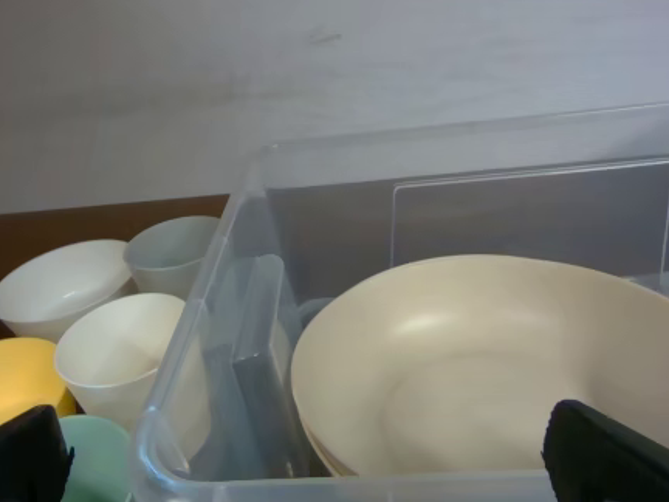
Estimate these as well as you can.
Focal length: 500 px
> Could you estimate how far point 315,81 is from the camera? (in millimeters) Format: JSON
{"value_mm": 575}
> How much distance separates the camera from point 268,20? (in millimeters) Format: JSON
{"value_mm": 546}
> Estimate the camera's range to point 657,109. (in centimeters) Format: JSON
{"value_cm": 33}
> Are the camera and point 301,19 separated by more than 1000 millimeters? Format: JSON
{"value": false}
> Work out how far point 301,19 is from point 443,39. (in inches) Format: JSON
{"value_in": 6}
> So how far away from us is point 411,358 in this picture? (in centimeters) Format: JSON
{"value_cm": 33}
